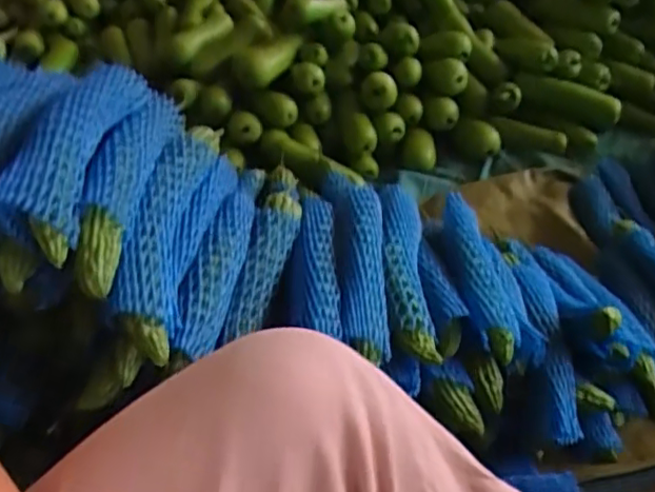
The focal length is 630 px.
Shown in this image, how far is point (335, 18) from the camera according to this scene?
1242mm

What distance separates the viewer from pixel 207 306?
23.07 inches

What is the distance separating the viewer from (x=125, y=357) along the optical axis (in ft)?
1.849

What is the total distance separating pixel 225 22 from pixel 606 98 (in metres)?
0.811

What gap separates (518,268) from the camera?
2.653 feet

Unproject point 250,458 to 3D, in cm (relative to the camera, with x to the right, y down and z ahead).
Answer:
(-4.2, 11.6, 34.2)

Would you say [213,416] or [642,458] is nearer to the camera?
[213,416]

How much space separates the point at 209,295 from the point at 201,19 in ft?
3.254

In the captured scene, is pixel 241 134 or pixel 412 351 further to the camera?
pixel 241 134

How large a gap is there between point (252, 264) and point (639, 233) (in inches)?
22.78

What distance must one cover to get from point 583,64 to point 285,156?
2.189 feet

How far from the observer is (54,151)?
20.23 inches

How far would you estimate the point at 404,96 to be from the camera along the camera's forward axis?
4.190 ft

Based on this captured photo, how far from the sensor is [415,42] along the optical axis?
129.5cm

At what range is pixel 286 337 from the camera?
1.220 feet

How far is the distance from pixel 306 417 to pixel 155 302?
24.3cm

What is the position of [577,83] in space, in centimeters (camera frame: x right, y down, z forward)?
(53.9, -34.9, 134.8)

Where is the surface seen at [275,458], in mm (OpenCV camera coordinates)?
(-28, 115, 340)

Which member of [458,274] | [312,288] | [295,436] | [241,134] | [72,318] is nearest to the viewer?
[295,436]

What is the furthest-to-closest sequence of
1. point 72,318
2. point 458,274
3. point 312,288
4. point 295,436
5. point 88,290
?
point 458,274
point 312,288
point 72,318
point 88,290
point 295,436

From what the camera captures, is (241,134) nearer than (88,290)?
No

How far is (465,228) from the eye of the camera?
2.548 feet

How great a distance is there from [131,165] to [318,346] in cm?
30.0
